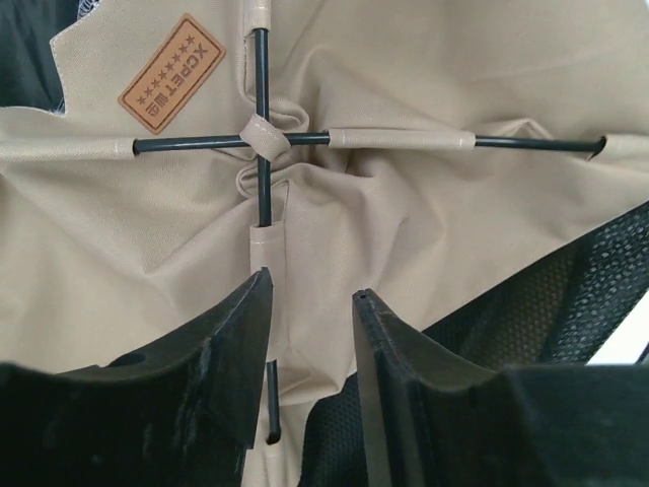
> From the viewpoint of this shot, is pixel <549, 117> under 10 centimeters away?
no
> Please report the distance between the lens and pixel <81, 169>. [centimetres] Reply in plain English.
The distance from the camera to pixel <81, 169> is 21.4 centimeters.
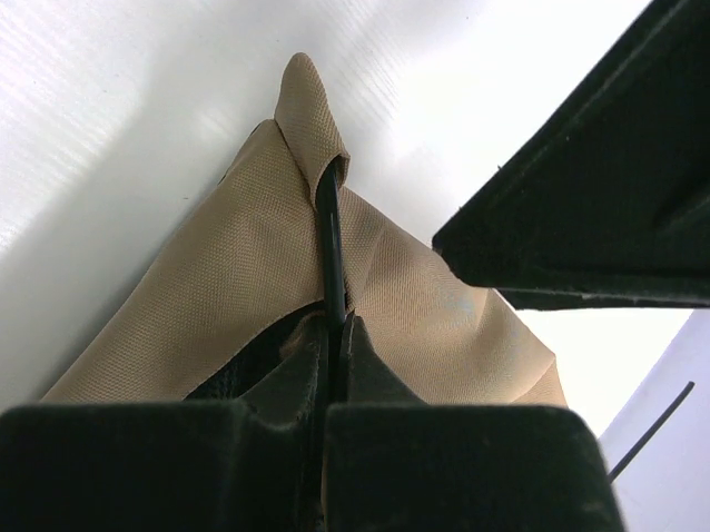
> From the viewpoint of this shot, is pixel <628, 315> under 30 centimeters away?
no
> Please report the distance between the lens and pixel <67, 319>. [centimetres] Reply in plain English.
The distance from the camera to pixel <67, 319> is 20.9 centimeters.
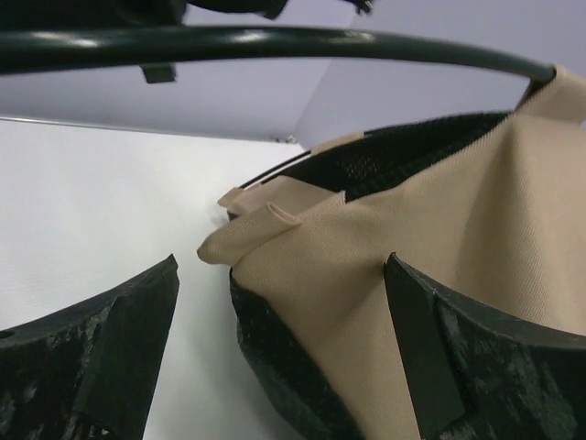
> From the viewpoint of this shot, is pixel <211, 195> under 100 centimeters away?
yes
> Please report the distance between the lens and pixel <160, 169>. [centimetres] Reply in plain English.
The distance from the camera to pixel <160, 169> is 54.9 centimeters.
